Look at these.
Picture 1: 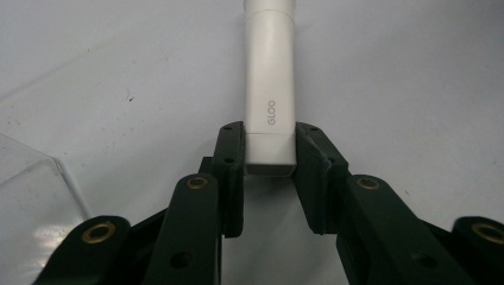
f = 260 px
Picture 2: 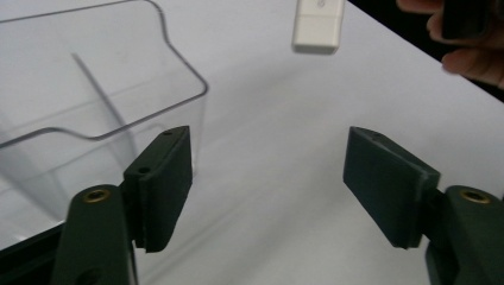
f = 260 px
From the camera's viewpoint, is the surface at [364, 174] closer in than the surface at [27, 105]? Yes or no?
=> Yes
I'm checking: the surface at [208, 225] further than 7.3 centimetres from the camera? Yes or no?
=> Yes
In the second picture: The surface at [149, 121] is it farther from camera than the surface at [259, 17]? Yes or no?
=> No
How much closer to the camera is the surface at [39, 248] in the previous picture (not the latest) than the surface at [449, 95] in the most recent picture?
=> 25.1 centimetres
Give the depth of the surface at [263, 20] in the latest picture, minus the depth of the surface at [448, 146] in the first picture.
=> 22.3 centimetres
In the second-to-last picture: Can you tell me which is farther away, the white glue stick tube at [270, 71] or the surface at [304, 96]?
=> The surface at [304, 96]
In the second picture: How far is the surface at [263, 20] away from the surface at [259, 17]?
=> 0.8 centimetres
